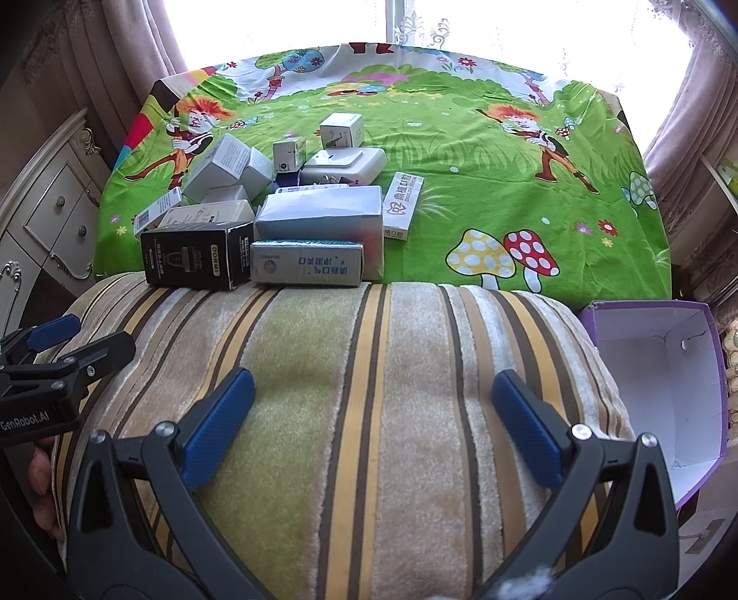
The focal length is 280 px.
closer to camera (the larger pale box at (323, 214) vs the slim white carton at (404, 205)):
the larger pale box
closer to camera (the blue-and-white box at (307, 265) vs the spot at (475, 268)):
the blue-and-white box at (307, 265)
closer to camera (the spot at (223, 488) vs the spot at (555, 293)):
the spot at (223, 488)
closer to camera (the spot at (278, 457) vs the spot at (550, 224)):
the spot at (278, 457)
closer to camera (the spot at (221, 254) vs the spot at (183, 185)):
the spot at (221, 254)
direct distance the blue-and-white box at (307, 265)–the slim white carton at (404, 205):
12.4 centimeters
